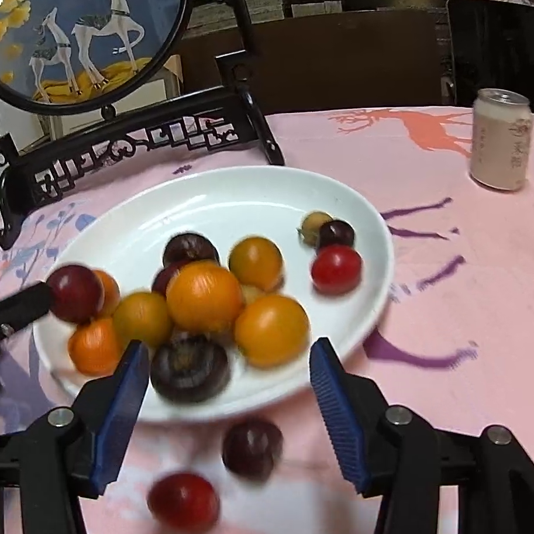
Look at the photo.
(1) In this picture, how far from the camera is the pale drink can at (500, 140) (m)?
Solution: 0.24
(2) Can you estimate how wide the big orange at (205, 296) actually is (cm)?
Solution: 4
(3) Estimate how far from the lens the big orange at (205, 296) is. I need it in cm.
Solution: 18
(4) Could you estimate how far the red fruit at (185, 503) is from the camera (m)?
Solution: 0.12
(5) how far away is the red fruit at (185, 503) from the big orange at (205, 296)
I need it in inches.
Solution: 4
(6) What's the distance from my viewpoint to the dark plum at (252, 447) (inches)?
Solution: 6
